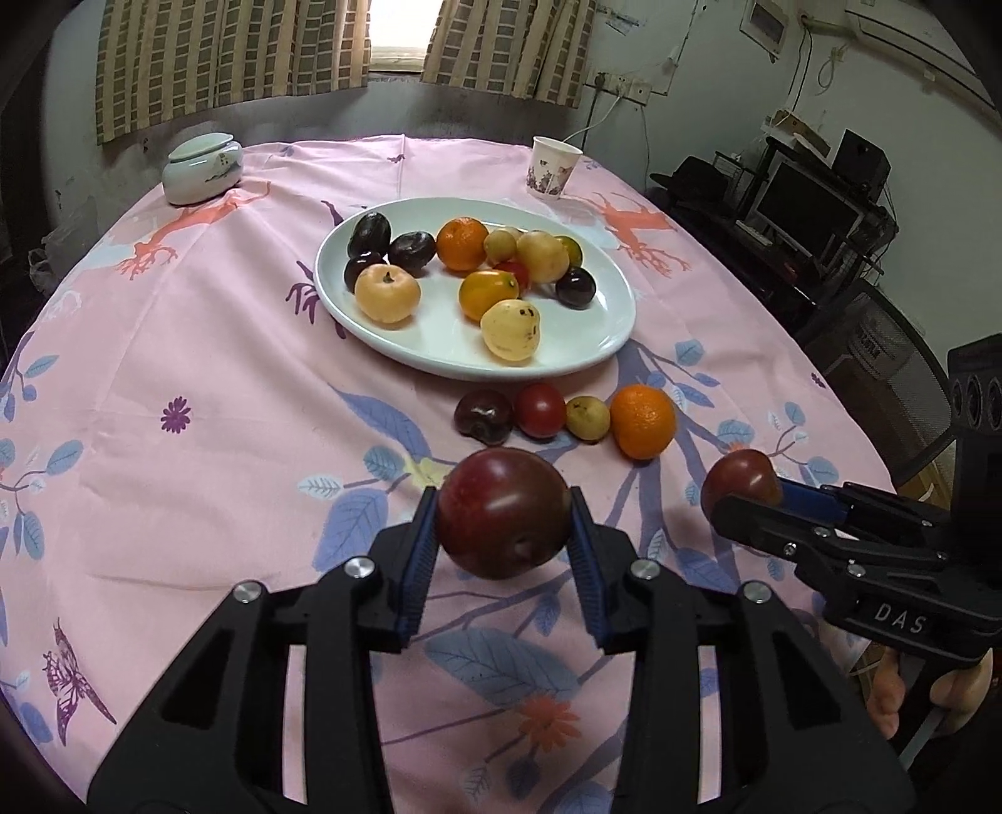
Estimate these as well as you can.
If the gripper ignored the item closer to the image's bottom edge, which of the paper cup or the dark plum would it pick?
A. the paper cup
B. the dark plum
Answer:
A. the paper cup
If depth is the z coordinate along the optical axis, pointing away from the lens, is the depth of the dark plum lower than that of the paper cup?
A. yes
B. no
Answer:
A. yes
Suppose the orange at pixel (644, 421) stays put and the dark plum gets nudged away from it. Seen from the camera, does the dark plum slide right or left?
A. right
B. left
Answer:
B. left
